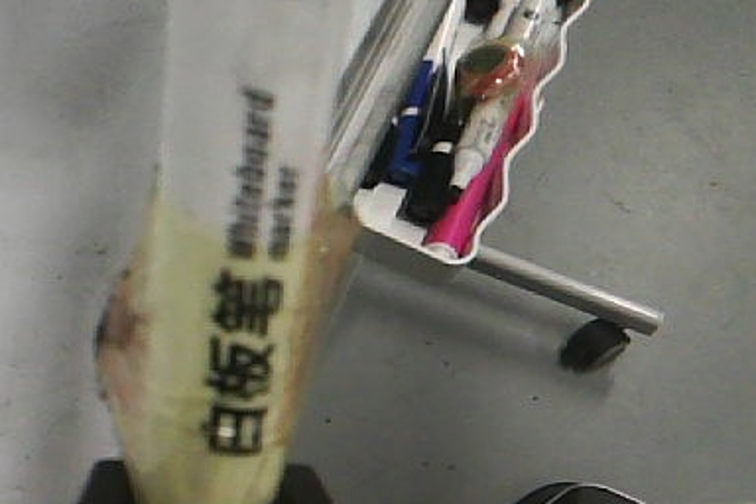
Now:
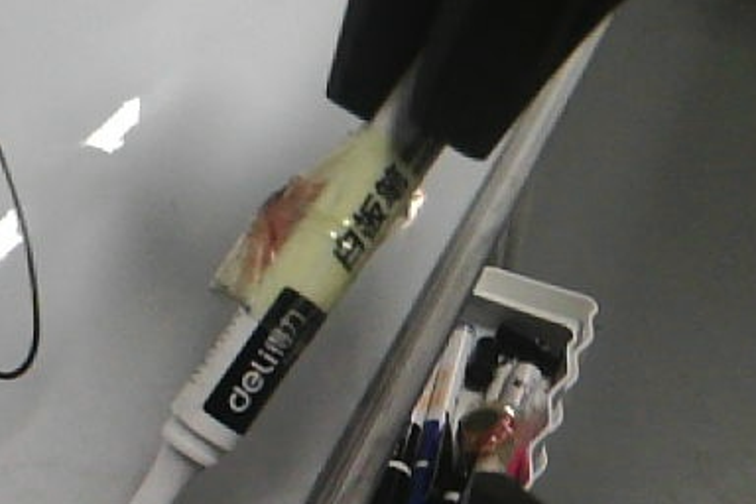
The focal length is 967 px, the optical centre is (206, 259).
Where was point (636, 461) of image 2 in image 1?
[610, 96]
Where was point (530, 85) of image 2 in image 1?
moved
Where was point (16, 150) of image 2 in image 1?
out of view
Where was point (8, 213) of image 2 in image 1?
out of view
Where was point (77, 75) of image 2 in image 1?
out of view
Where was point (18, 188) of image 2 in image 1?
out of view
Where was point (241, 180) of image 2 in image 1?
out of view
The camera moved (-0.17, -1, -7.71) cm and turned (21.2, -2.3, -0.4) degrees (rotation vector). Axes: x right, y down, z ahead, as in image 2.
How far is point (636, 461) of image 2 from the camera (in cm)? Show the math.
In image 1: (610, 96)
Lens distortion: small
Corrected for the turn = (610, 96) rotated by (-21.2, 2.3, 0.4) degrees = (660, 462)
Parallax in x = 660 − 636 = 24 px
Pixels from centre = 660 − 206 = 454 px
Depth = (focal length × move right − pixels from centre × move ahead) / parallax = (967 × (-0.17) − 454 × (-7.71)) / 24 = (-164.39 − (-3500.34)) / 24 = 3335.95 / 24 = 139.0 cm
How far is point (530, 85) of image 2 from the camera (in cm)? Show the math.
In image 1: it moved, so can't triangulate
Estimated depth ≈ 17.4 cm
